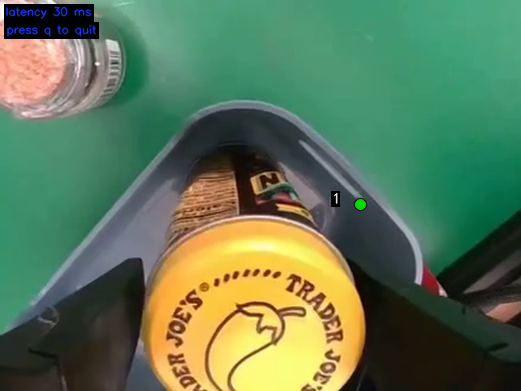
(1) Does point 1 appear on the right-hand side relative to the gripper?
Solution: Yes
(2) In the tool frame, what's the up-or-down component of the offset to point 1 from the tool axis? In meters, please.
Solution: Go 0.005 metres up.
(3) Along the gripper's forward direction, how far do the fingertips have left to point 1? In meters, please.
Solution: 0.048 metres or so.
